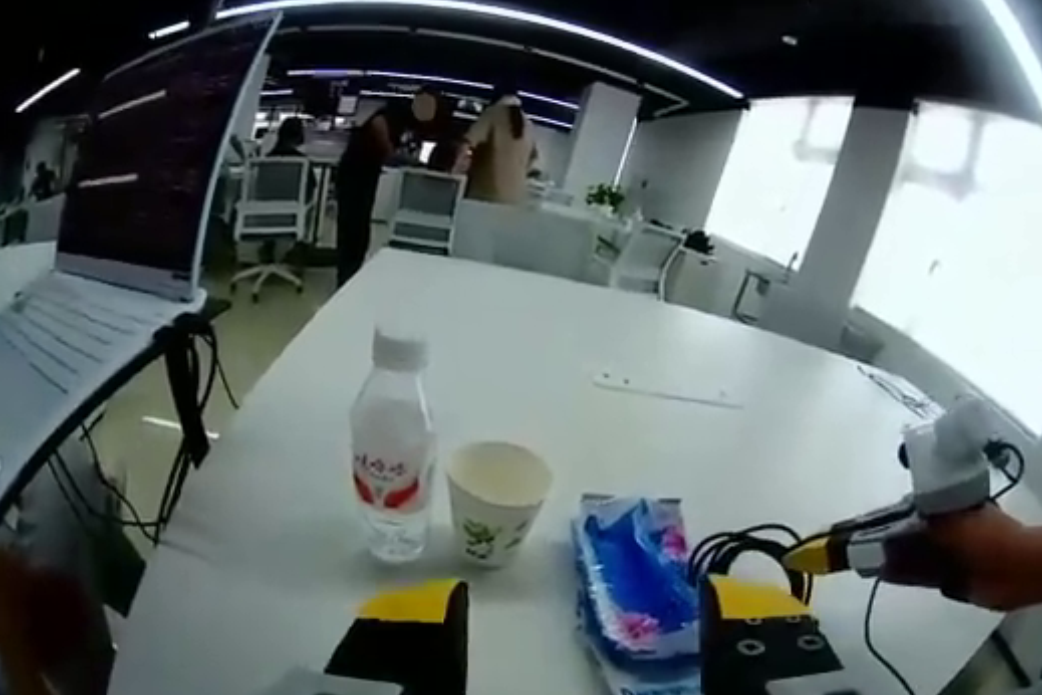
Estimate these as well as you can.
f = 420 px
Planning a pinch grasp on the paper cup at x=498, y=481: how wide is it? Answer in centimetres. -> 6.2 centimetres.
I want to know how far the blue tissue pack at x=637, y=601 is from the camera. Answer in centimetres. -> 27.4 centimetres.
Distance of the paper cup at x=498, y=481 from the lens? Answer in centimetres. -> 30.5 centimetres.
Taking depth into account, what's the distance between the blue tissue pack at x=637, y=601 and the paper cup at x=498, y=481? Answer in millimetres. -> 134 millimetres.
